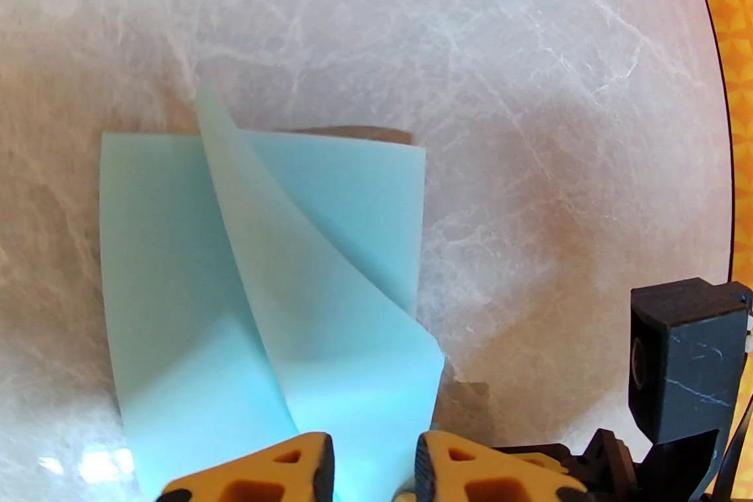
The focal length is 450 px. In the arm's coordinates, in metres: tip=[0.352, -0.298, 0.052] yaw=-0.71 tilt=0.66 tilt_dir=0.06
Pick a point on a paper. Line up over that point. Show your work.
Paper: pixel (323, 217)
Where the gripper would land: (276, 374)
Gap right in the picture ~ 0.016 m
Gap up in the picture ~ 0.046 m
Picture right, in the arm's axes = (cos(yaw), sin(yaw)) = (cos(-0.71), sin(-0.71)) = (0.758, -0.652)
Picture up, in the arm's axes = (-sin(yaw), cos(yaw)) = (0.652, 0.758)
Move = gap right * picture right + gap up * picture up = 0.016 * (0.758, -0.652) + 0.046 * (0.652, 0.758) = (0.042, 0.024) m
New position = tip + move = (0.352, -0.298) + (0.042, 0.024) = (0.394, -0.274) m
Distance to move = sqrt(0.042**2 + 0.024**2) = 0.048 m
Already lined up (within 0.02 m)? 0.048 >= 0.02, so no
